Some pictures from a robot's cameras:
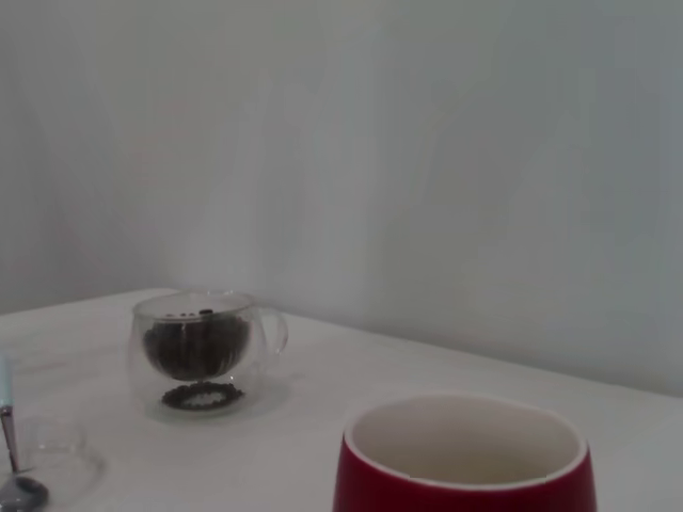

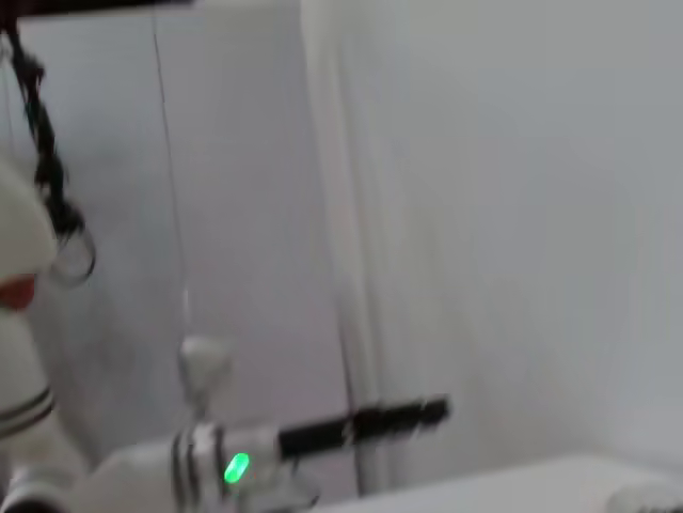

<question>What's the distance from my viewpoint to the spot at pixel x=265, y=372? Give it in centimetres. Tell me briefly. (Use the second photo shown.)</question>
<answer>Its depth is about 151.7 centimetres.</answer>
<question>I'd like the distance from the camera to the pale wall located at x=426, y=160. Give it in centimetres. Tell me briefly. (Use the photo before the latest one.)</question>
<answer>Maybe 62.5 centimetres.</answer>
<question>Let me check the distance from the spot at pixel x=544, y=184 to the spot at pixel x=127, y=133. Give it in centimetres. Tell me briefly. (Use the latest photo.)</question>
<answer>Roughly 100.4 centimetres.</answer>
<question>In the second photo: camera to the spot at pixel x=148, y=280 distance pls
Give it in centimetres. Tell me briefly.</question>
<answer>148.0 centimetres from the camera.</answer>
